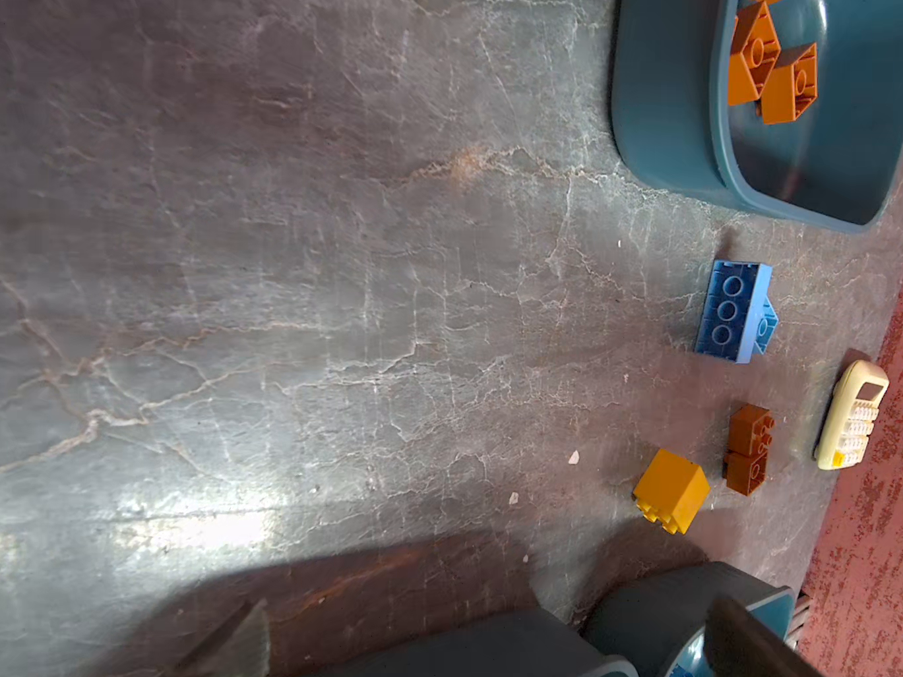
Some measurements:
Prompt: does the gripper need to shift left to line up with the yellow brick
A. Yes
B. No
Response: B.

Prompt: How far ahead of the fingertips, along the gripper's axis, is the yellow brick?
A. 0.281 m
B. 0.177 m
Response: B.

